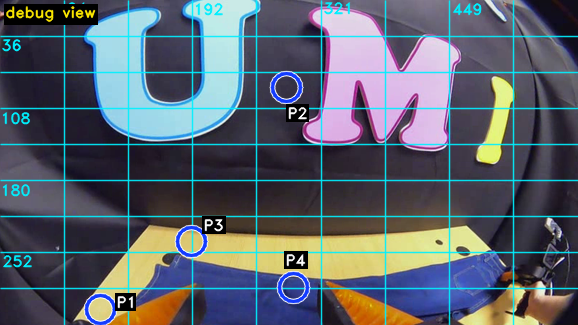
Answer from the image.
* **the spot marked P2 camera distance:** 0.384 m.
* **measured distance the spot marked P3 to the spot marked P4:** 0.325 m.
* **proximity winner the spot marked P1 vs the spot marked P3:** The spot marked P1.
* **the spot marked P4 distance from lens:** 0.449 m.
